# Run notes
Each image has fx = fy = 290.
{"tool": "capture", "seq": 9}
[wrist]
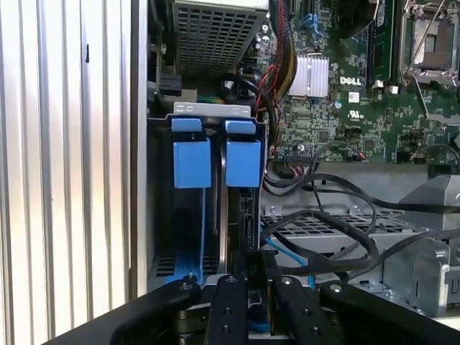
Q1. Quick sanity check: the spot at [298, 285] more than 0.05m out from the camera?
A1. Yes.

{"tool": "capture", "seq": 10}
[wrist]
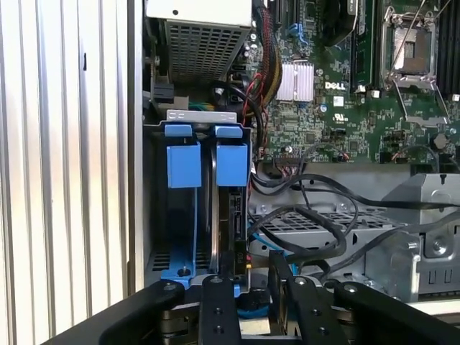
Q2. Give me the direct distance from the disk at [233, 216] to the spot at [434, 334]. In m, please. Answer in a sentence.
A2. The spot at [434, 334] lies at a distance from the disk at [233, 216] of about 0.124m.

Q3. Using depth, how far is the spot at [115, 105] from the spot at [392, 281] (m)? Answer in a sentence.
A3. The Euclidean distance from the spot at [115, 105] to the spot at [392, 281] measures 0.323m.

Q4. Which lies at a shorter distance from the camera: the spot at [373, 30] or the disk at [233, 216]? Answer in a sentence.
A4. Of the spot at [373, 30] and the disk at [233, 216], the shallower in depth is the disk at [233, 216].

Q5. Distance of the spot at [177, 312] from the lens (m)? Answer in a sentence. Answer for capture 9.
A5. The estimated depth of the spot at [177, 312] from the camera is 0.097m.

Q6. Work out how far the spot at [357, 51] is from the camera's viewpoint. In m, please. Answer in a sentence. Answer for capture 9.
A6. The distance between the lens and the spot at [357, 51] is 0.318m.

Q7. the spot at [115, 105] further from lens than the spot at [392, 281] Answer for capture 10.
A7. Yes.

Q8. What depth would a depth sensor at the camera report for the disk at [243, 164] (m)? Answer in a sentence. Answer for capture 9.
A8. From where the picture was taken, the disk at [243, 164] is about 0.165m away.

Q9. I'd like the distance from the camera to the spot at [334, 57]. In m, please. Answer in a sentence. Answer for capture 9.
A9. From where the picture was taken, the spot at [334, 57] is about 0.313m away.

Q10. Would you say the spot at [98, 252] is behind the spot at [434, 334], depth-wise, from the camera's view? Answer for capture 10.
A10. Yes.

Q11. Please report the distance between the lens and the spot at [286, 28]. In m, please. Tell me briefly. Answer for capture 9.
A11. Measured from the camera, the spot at [286, 28] is 0.230m away.

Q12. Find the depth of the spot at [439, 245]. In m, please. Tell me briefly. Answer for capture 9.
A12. From the lens, the spot at [439, 245] is about 0.195m away.

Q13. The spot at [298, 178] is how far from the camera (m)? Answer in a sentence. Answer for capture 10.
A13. From where the picture was taken, the spot at [298, 178] is about 0.330m away.

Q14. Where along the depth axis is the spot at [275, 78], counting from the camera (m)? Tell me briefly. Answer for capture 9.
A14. The camera is separated from the spot at [275, 78] by 0.236m.

